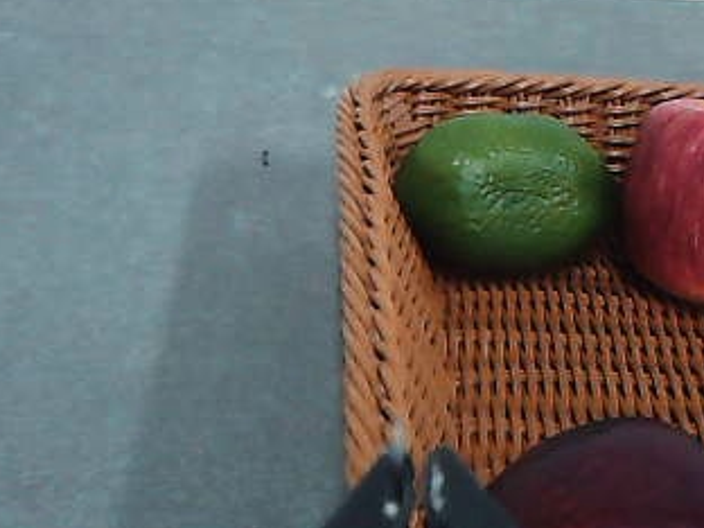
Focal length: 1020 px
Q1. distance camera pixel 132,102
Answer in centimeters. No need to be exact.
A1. The depth at pixel 132,102 is 52 cm.

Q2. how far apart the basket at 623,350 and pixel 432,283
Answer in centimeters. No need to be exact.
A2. The distance separating the basket at 623,350 and pixel 432,283 is roughly 7 cm.

